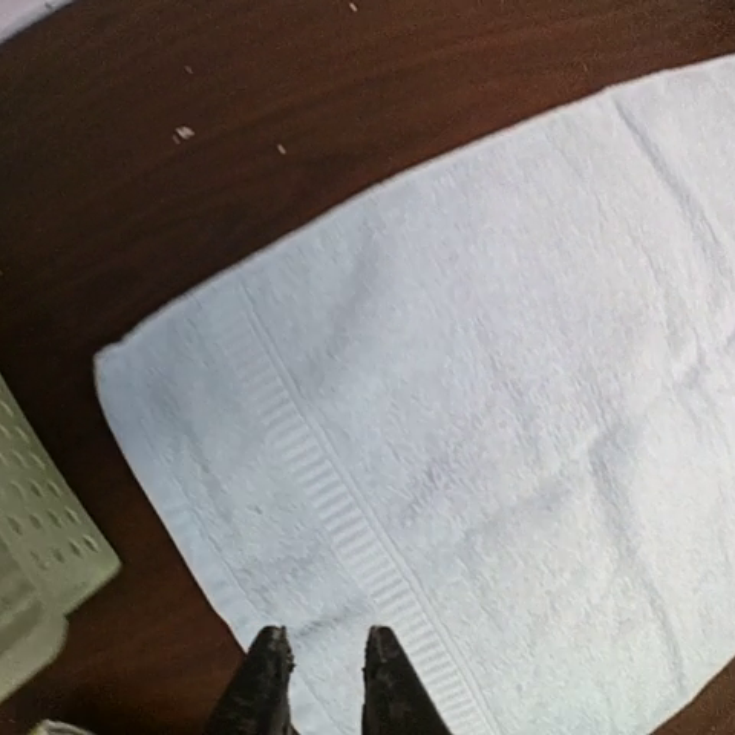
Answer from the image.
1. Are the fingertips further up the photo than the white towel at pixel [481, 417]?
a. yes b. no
b.
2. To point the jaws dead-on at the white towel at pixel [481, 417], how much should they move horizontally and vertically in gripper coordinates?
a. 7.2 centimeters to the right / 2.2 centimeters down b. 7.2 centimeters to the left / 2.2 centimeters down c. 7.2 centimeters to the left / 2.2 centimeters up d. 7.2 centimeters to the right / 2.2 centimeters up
a.
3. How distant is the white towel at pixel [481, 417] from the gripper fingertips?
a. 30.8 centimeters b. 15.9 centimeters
b.
